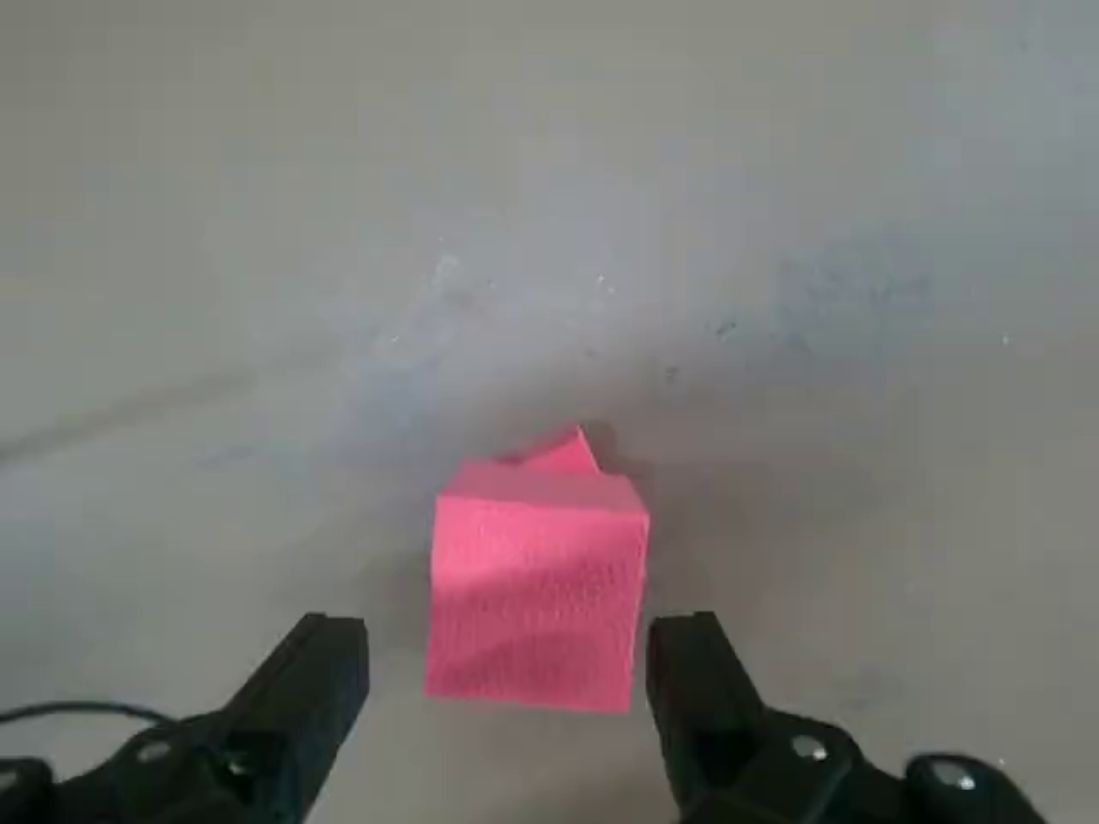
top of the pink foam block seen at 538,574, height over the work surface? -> 124 millimeters.
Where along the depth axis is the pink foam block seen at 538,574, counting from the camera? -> 181 millimeters.
